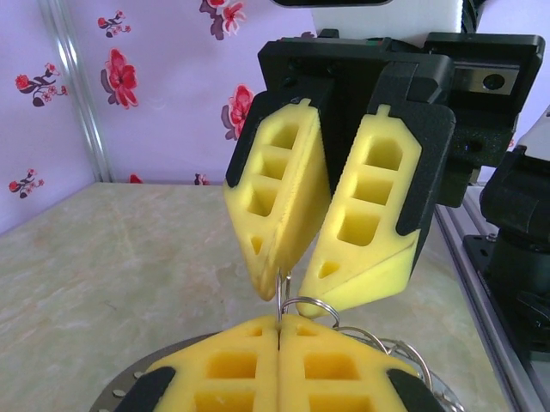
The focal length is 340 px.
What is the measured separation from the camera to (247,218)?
110 mm

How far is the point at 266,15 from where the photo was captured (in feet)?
1.98

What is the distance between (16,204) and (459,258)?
0.74m

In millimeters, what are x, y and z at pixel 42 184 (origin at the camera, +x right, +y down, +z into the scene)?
(-462, -43, 665)

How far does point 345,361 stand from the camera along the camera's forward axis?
71 mm

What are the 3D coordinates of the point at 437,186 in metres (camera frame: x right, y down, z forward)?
(0.047, -0.005, 0.097)

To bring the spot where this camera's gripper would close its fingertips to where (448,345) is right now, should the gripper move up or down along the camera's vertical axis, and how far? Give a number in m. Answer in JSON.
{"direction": "down", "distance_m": 0.103}

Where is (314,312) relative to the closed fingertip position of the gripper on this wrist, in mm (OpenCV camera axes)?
(10, 1, 2)

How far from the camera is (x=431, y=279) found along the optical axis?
40.4 centimetres

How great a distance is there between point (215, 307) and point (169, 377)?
1.102 ft

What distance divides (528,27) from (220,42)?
0.50m

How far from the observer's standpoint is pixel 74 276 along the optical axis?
451mm

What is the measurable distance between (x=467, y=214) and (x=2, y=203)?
790 millimetres

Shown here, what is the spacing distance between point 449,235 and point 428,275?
0.365 ft

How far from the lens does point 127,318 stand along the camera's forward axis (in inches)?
14.73

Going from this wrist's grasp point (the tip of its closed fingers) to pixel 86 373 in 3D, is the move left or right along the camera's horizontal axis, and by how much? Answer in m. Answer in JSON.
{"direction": "left", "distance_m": 0.178}

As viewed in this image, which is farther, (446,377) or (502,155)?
(446,377)

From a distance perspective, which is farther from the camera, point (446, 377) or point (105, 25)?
point (105, 25)

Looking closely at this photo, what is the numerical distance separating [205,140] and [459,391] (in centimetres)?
62.3

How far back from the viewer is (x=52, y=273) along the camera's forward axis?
1.517ft

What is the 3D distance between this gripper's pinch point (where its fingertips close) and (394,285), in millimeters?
37

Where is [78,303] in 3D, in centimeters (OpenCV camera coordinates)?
(-23.6, 11.8, 40.3)

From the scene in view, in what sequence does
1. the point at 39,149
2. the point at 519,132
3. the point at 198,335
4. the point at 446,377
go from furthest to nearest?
the point at 39,149 > the point at 519,132 > the point at 198,335 > the point at 446,377

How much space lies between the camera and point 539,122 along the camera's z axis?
12.27 inches

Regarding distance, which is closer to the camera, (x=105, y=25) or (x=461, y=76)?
(x=461, y=76)

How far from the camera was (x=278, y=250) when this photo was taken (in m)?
0.11

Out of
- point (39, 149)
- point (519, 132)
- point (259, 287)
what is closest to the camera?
point (259, 287)
